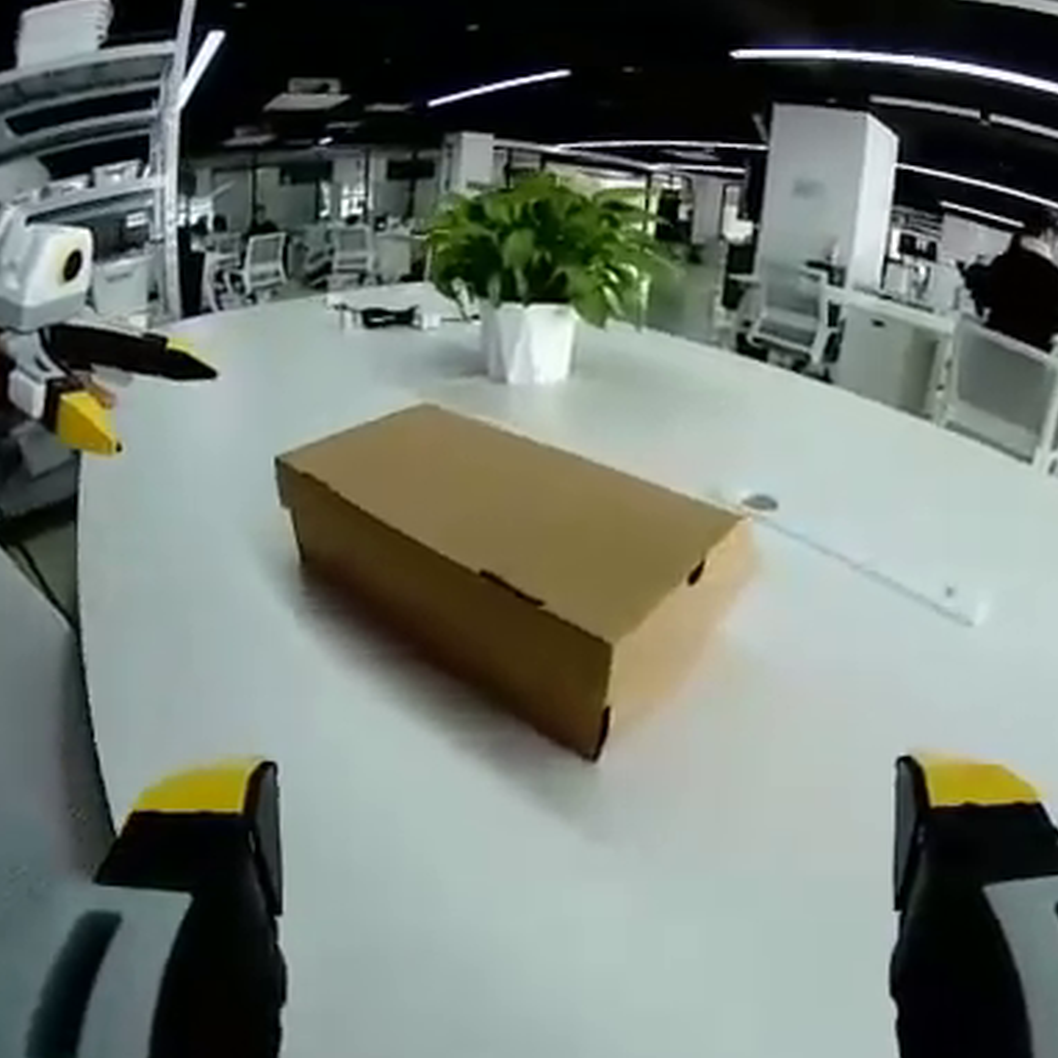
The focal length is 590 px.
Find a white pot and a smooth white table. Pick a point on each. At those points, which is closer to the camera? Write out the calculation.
White pot: pixel (530, 344), depth ≈ 83.0 cm
Smooth white table: pixel (804, 771), depth ≈ 29.2 cm
Comparison: 29.2 < 83.0
Closer: smooth white table
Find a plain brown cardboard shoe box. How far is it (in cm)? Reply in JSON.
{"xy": [513, 560], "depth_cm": 29.9}
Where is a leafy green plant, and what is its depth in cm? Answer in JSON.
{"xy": [541, 242], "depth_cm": 75.0}
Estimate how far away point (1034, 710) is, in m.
0.321
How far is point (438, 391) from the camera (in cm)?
81.6
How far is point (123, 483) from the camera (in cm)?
51.8
